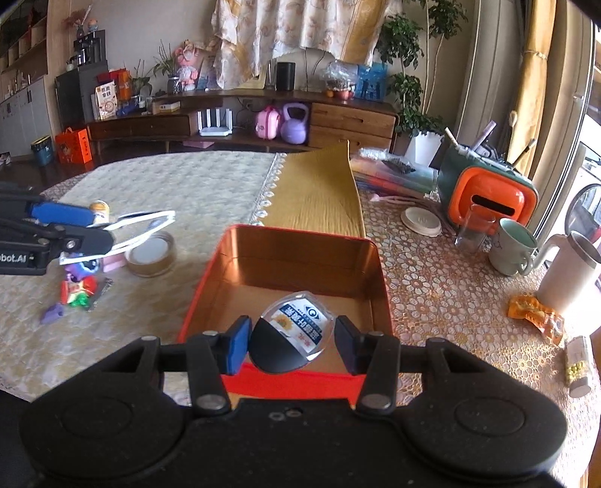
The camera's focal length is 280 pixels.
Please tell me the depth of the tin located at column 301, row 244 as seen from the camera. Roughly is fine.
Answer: I'd say 35 cm.
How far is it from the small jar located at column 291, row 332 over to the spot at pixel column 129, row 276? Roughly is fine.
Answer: About 31 cm, straight-line.
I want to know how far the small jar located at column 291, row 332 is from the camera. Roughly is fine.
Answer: About 13 cm from the camera.
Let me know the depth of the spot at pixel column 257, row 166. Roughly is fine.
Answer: Estimated at 61 cm.
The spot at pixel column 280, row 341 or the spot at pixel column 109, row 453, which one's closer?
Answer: The spot at pixel column 109, row 453 is closest.
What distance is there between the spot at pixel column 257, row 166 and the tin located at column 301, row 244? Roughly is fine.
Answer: The distance is about 34 cm.
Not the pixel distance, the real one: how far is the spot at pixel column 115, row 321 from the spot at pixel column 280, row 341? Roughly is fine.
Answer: Straight line: 26 cm.
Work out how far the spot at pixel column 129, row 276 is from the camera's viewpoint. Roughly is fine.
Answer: It's roughly 34 cm from the lens.
